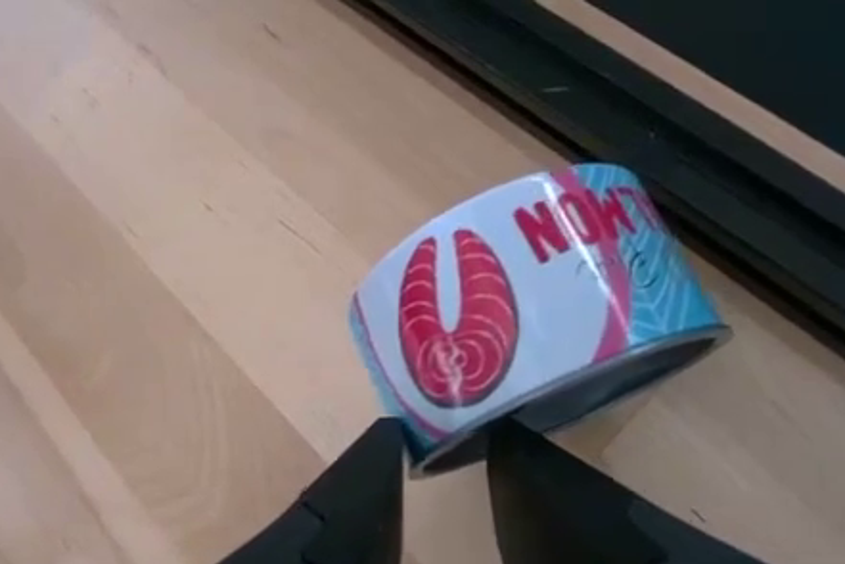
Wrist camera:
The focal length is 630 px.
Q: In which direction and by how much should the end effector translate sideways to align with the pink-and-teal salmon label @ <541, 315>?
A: 1.0 centimeters to the right.
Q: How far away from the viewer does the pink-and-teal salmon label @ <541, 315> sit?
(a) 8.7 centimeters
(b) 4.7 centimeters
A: (a)
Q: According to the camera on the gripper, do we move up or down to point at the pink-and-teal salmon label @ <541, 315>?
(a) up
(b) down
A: (a)
